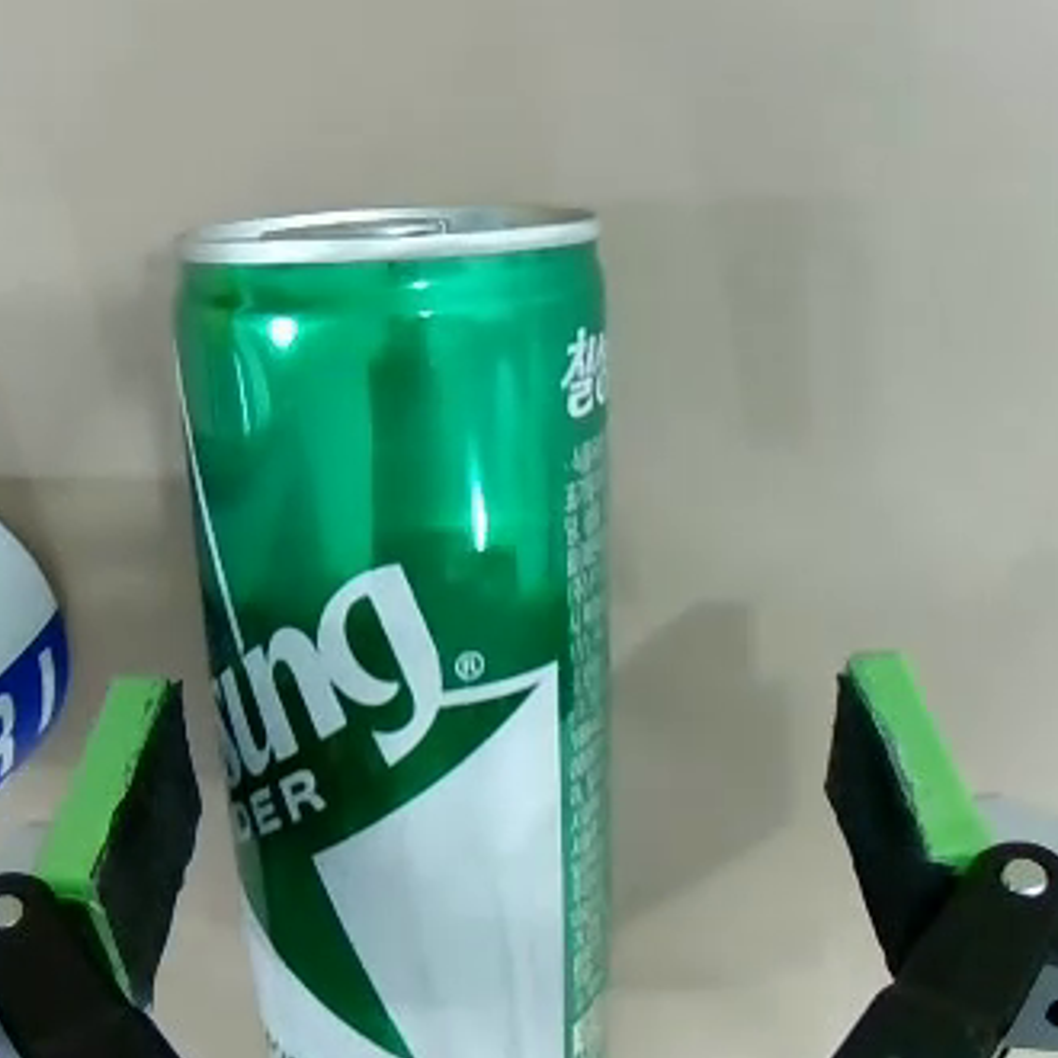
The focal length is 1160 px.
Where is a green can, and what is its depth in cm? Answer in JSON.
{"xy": [392, 367], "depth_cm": 11.5}
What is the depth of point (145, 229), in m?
0.164
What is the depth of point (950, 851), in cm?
9.8
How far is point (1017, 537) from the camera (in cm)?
16.7
